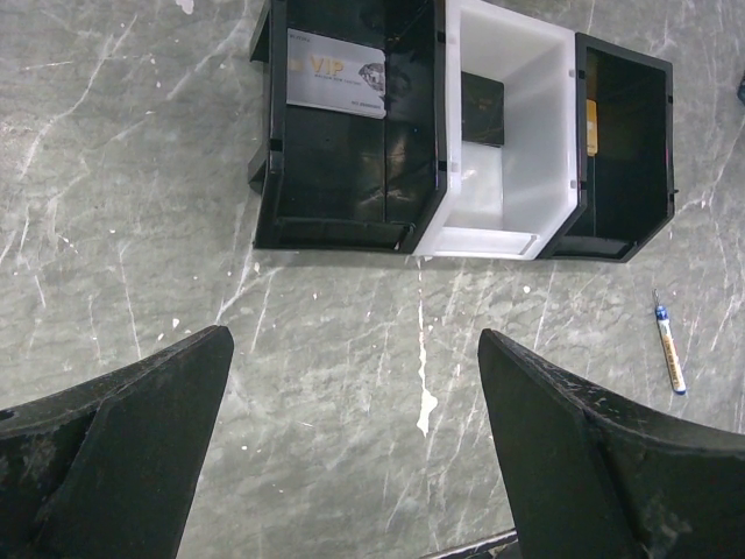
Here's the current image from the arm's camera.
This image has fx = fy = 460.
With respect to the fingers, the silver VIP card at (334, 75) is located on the left.
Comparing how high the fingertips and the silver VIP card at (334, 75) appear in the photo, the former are lower.
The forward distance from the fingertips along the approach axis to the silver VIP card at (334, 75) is 26.9 centimetres.
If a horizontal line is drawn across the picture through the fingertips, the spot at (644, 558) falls below it.
